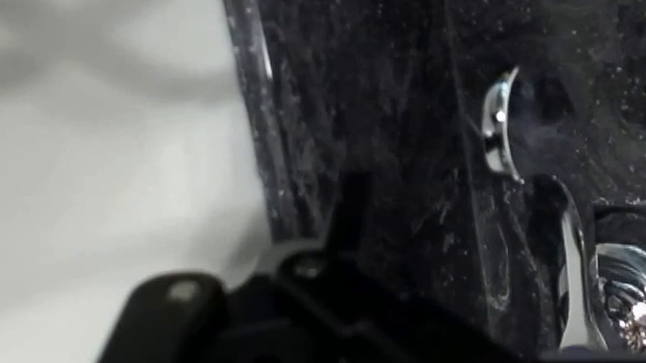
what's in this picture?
a blurry close-up of a dark speckled surface with shiny metal pieces on the right, a pale area on the left and the black gripper at the bottom.
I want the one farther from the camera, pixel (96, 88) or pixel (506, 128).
Pixel (506, 128)
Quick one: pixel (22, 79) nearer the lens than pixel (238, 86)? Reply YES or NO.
YES
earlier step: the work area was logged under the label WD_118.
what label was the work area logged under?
WD_118
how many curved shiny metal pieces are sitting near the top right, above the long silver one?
just one
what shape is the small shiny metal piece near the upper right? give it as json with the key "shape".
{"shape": "curved"}
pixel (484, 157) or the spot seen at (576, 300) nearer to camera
The spot seen at (576, 300)
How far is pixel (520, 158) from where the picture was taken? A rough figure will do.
269mm
